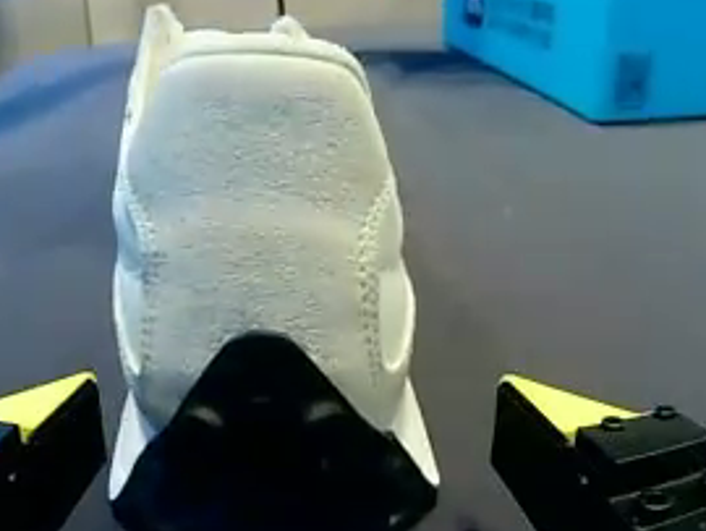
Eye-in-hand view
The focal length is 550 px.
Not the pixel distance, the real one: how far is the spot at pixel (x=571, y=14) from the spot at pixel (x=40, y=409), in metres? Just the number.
0.484
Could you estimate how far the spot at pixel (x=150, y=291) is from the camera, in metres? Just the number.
0.092
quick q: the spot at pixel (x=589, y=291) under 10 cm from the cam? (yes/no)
No
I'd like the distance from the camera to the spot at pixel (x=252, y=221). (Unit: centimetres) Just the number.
8.5
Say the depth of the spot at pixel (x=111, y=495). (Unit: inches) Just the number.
5.5
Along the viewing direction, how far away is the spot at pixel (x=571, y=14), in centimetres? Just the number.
42.3
